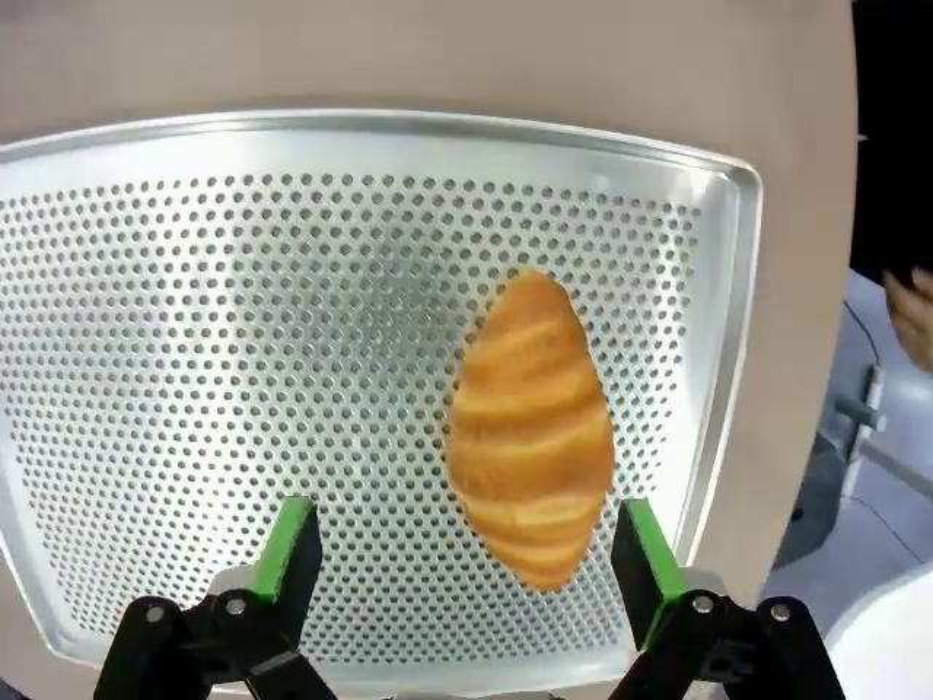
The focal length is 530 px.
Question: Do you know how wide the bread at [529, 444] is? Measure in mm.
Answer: The bread at [529, 444]: about 63 mm.

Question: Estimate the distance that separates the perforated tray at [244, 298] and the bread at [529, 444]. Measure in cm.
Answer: roughly 13.1 cm

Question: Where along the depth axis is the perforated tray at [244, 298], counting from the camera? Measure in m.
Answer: Looks like 0.208 m.

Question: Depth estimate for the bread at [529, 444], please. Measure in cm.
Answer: Roughly 19.2 cm from the viewpoint.

